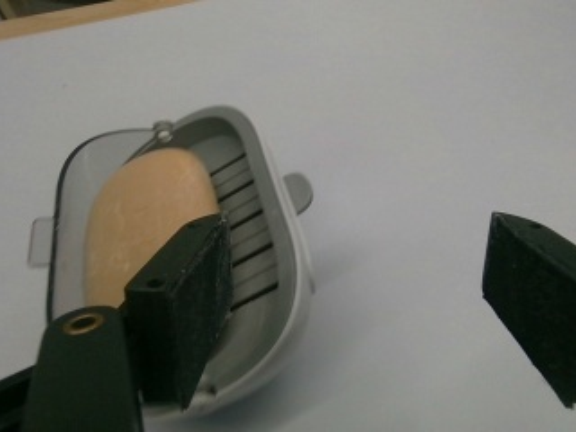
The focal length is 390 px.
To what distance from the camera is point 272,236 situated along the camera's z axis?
154 millimetres

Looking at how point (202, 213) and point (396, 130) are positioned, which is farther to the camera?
point (396, 130)

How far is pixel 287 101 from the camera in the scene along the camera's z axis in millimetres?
274

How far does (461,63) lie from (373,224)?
0.180 meters

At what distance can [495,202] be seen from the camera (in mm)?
220

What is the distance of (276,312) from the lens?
0.452 feet

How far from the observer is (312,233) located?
0.209 m

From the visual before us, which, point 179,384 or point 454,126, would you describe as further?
point 454,126

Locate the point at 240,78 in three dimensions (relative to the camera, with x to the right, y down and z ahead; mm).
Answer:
(-35, -101, 291)

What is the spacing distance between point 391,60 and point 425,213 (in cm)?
15.1

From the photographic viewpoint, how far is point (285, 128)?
0.844ft

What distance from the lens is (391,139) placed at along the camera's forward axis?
25.1cm

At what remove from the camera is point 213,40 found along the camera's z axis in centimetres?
32.1

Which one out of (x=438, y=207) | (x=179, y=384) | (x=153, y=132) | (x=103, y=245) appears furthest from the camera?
(x=438, y=207)

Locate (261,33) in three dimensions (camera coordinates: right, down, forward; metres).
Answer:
(-0.021, -0.152, 0.327)

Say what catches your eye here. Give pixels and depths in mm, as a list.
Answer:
- orange soap (146, 216): 147 mm

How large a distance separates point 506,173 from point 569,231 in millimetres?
49

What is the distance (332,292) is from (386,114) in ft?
0.460
